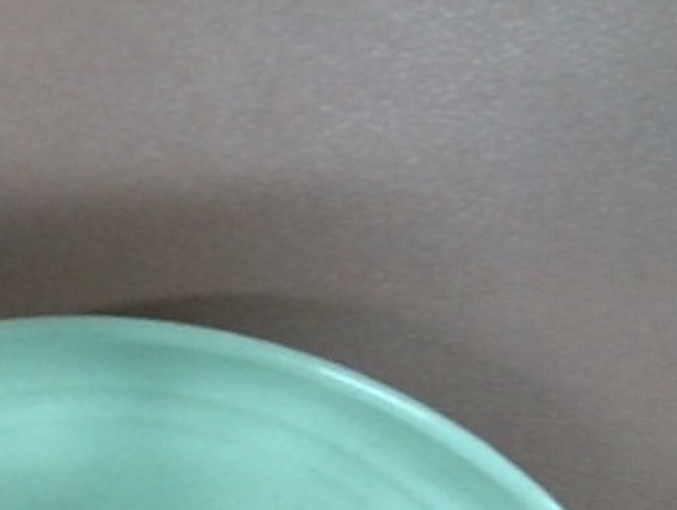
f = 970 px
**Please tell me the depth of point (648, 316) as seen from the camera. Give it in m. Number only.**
0.169

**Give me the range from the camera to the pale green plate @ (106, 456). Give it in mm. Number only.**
154

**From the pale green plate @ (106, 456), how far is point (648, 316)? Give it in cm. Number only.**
9.2

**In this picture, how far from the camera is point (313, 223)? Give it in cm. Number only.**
16.0

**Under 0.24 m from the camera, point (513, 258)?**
Yes

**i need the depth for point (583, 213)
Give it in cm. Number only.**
16.6

